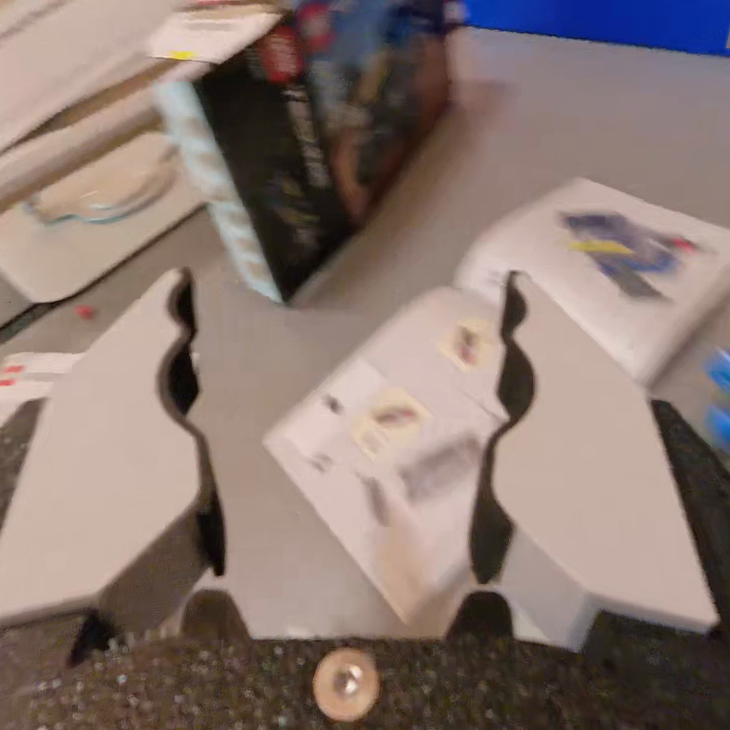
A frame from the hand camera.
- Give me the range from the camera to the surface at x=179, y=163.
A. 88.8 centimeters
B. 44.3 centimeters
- B
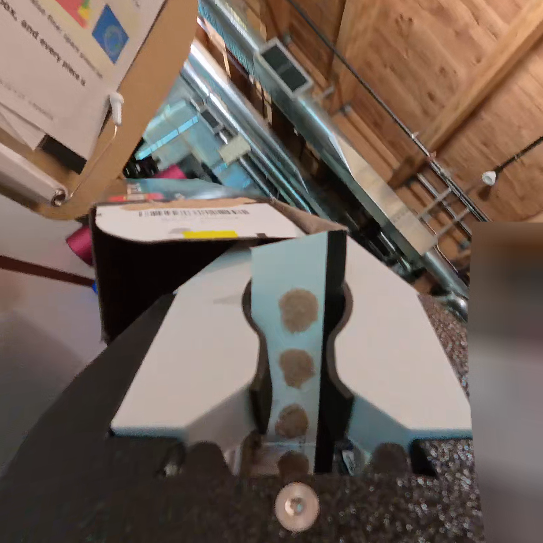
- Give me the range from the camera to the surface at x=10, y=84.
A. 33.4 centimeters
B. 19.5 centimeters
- B
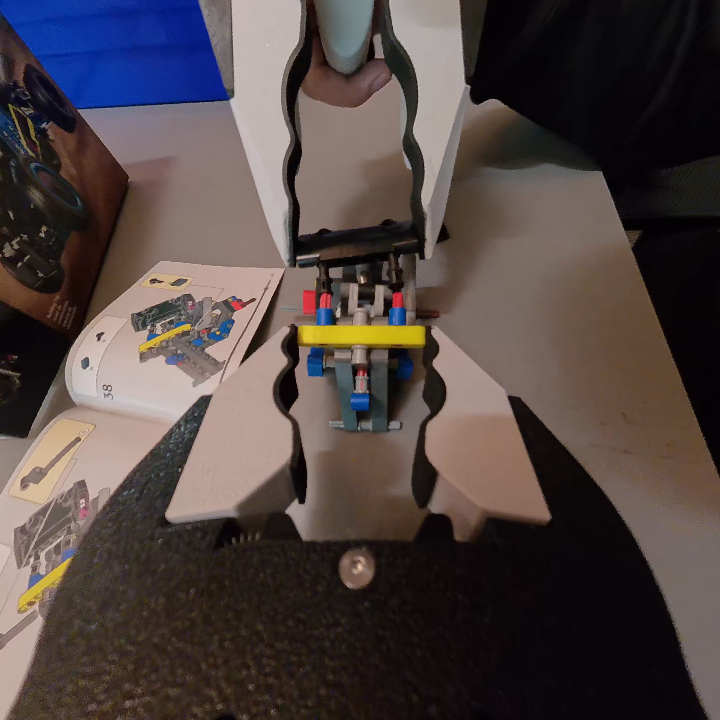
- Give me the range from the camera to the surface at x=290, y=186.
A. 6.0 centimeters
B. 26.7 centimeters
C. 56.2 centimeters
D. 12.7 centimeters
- D
